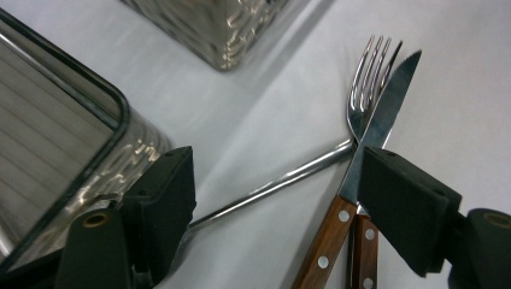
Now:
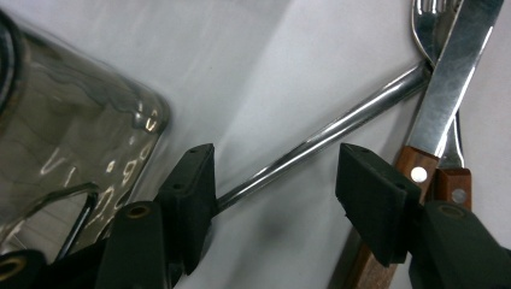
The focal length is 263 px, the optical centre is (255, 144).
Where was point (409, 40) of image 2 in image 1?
[344, 123]
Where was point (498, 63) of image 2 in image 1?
[398, 146]
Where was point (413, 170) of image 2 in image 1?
[340, 212]
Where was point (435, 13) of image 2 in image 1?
[362, 109]
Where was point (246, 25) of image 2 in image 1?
[236, 97]
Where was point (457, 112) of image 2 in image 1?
hidden
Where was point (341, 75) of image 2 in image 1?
[298, 140]
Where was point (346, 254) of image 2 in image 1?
[291, 274]
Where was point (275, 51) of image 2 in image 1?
[254, 117]
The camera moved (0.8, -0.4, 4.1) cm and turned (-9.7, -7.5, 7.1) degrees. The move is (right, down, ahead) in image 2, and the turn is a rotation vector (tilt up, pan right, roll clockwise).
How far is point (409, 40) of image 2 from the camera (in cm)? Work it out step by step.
Same point in image 1: (344, 123)
Lens distortion: small
Corrected for the turn = (344, 123) rotated by (9.7, 7.5, -7.1) degrees = (382, 60)
Parallax in x = 382 - 409 = -27 px
Pixels from centre = 382 - 255 = 127 px
Depth = (focal length * move right - pixels from centre * move ahead) / parallax = (263 * 0.8 - 127 * 4.1) / (-27) = (210.4 - 520.7) / (-27) = -310.3 / (-27) = 11.5 cm
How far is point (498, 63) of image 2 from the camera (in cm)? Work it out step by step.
Same point in image 1: (398, 146)
Lens distortion: small
Corrected for the turn = (398, 146) rotated by (9.7, 7.5, -7.1) degrees = (446, 77)
Parallax in x = 446 - 498 = -52 px
Pixels from centre = 446 - 255 = 191 px
Depth = (focal length * move right - pixels from centre * move ahead) / parallax = (263 * 0.8 - 191 * 4.1) / (-52) = (210.4 - 783.1) / (-52) = -572.7 / (-52) = 11.0 cm
